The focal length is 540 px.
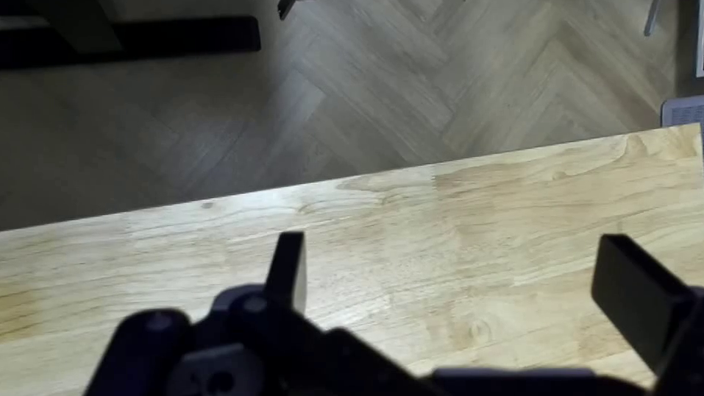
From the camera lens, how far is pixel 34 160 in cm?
106.4

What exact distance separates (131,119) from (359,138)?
494mm

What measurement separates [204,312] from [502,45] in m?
1.13

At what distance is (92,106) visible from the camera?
1.09 meters

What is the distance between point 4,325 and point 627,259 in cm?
46.2

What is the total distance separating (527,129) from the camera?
1386 mm

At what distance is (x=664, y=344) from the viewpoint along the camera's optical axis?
126 millimetres

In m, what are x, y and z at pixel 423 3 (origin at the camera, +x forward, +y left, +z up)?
(1.287, -0.171, 0.468)

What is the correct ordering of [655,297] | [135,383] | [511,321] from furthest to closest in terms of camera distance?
1. [511,321]
2. [655,297]
3. [135,383]

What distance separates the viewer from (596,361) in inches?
23.64

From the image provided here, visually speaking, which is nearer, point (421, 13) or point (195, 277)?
point (195, 277)

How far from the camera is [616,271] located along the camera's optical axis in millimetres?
148

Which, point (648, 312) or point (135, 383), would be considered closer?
point (135, 383)

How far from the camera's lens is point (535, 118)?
139.2 centimetres

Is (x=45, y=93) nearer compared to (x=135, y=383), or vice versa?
(x=135, y=383)

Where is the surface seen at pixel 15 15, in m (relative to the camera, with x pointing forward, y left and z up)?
(1.007, 0.631, 0.342)

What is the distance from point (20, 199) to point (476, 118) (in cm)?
102.2

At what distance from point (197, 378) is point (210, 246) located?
37.6cm

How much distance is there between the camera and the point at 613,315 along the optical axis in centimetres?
15.0

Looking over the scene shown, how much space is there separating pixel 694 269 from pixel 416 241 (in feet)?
1.16

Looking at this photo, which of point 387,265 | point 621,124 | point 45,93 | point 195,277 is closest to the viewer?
point 195,277

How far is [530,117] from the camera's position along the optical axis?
1388 millimetres

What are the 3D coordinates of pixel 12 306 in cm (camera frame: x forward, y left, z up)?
(43.3, 27.2, -8.7)
